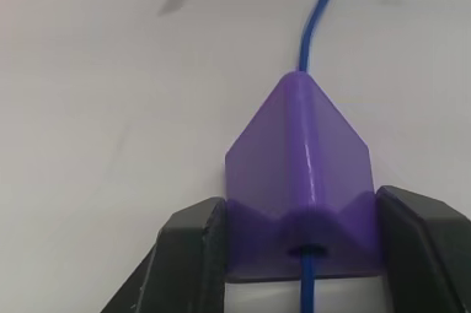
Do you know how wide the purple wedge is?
About 0.030 meters across.

